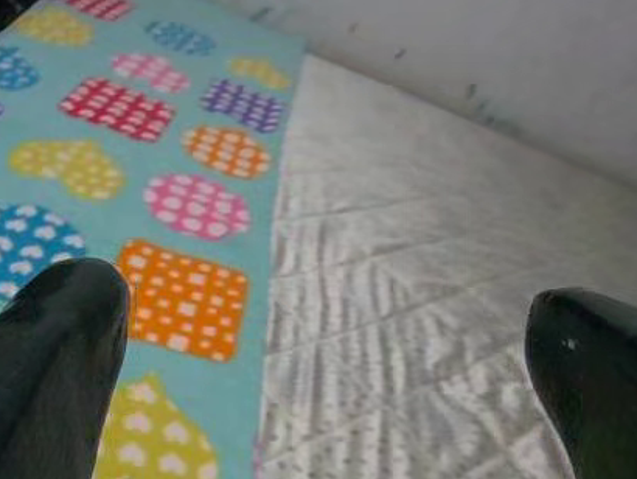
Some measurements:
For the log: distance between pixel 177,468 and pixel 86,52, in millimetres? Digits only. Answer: 699
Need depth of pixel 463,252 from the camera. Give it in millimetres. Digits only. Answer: 923
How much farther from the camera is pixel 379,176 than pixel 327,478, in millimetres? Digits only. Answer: 506
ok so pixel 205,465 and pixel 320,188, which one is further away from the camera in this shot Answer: pixel 320,188
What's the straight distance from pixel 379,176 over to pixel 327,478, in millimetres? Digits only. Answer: 593
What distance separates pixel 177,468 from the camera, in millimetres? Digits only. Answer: 457
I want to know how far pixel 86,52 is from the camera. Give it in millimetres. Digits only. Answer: 934
